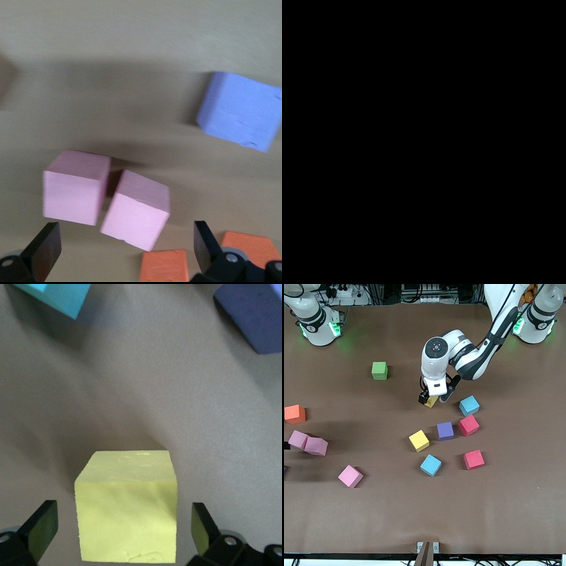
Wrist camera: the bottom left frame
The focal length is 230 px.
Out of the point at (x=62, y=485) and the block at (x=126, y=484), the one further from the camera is the point at (x=62, y=485).
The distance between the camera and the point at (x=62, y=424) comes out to 7.4in.
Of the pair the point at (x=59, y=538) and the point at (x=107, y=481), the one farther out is the point at (x=59, y=538).
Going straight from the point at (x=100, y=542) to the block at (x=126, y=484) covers 1.7in.
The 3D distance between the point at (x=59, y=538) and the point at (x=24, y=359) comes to 6.4in.
